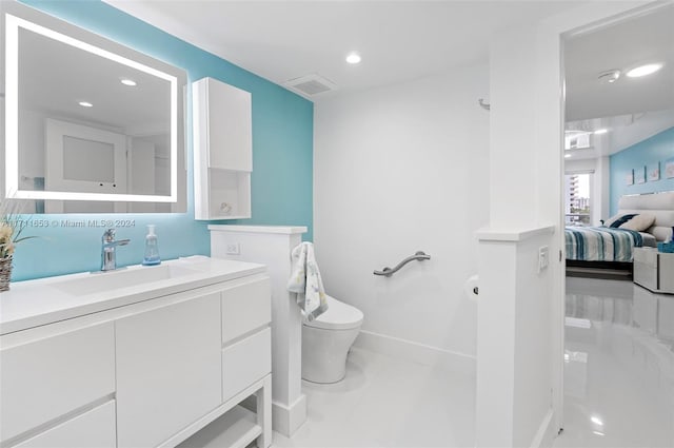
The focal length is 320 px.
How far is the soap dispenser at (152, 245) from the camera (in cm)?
177.6
